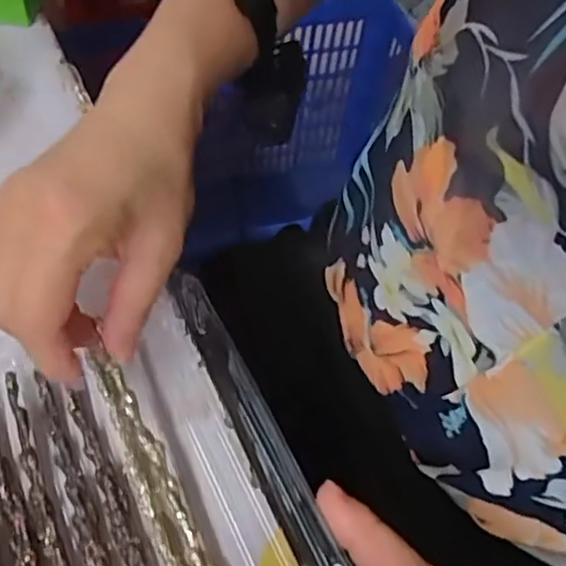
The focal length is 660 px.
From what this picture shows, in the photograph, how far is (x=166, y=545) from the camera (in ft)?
0.915

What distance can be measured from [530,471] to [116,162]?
0.668 feet

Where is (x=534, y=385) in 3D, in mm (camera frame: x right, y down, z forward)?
(88, 36, 243)

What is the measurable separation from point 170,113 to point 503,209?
0.486 ft

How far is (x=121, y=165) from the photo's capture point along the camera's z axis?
0.887 feet

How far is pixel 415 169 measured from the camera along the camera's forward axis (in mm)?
258

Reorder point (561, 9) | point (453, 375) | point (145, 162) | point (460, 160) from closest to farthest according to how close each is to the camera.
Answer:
point (561, 9)
point (460, 160)
point (145, 162)
point (453, 375)

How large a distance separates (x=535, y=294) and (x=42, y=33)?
0.410 m

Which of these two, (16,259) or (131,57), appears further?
(131,57)

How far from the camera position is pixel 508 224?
0.238 meters

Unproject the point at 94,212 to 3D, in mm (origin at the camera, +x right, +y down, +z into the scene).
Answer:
(-75, -28, 257)

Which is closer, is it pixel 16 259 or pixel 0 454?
pixel 16 259

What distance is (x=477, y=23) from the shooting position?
23.7cm

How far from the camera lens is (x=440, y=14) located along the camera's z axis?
25.5 cm

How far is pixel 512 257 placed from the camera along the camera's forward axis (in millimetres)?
239

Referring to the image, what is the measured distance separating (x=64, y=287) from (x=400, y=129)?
15.0 centimetres

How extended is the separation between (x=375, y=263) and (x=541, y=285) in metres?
0.092

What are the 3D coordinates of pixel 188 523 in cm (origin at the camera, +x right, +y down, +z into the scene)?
(-4.0, 9.9, 27.9)

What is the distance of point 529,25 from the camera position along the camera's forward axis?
0.223 meters

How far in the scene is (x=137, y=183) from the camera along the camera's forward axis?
10.72 inches

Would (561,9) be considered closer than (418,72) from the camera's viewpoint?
Yes

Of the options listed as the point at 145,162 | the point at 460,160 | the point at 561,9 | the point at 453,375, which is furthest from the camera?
the point at 453,375

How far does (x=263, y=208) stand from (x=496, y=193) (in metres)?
0.542
